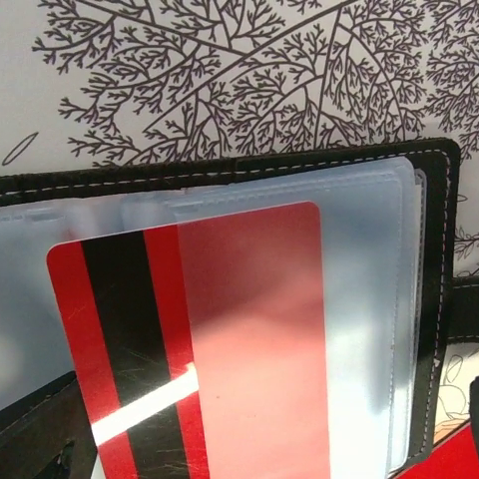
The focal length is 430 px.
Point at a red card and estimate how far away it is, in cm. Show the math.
Pixel: (192, 304)
Opposite edges: (71, 351), (325, 340)
Size in the image = √((325 − 71)² + (351 − 340)²) = 254 px
Real size ≈ 5.7 cm
Distance from the camera = focal length × real size ÷ size in the image = 430 × 5.7 ÷ 254 = 9.6 cm
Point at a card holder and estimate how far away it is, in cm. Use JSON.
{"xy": [92, 212], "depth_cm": 8.5}
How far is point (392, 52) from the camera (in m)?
0.100
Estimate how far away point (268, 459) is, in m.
0.111
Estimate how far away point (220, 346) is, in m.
0.095
